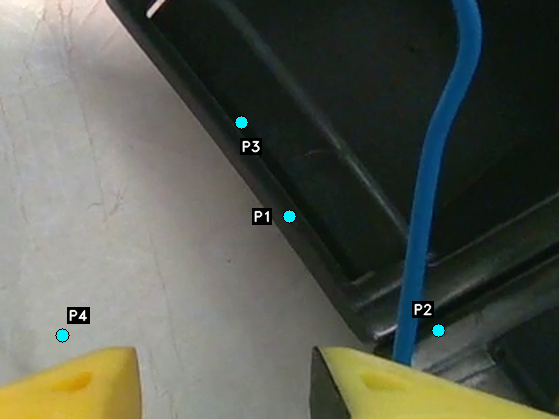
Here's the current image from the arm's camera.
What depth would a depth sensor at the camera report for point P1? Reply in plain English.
About 16.5 cm.

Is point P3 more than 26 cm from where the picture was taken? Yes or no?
no

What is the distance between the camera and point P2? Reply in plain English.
About 15.7 cm from the camera.

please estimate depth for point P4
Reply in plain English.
Around 17.2 cm.

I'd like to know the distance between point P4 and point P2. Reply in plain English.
Around 9.7 cm, point to point.

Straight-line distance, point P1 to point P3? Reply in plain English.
My estimate is 2.7 cm.

